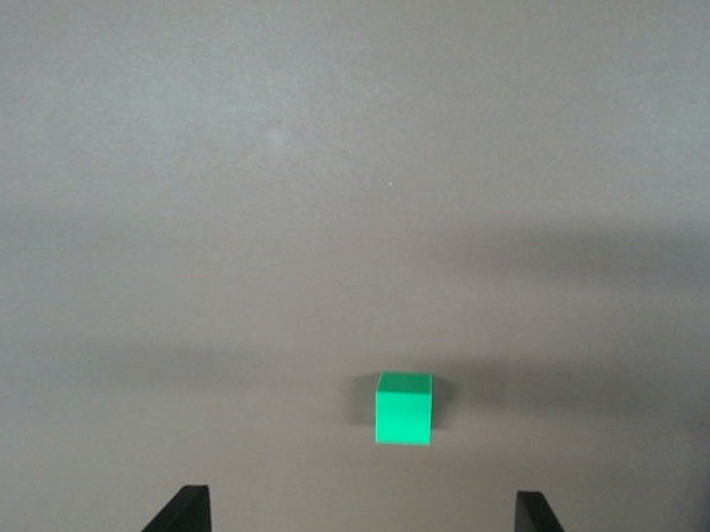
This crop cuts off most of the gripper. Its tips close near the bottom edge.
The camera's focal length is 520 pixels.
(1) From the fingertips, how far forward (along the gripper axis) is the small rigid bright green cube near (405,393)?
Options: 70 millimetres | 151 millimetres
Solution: 151 millimetres
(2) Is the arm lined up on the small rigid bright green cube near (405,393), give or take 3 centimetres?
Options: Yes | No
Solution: Yes
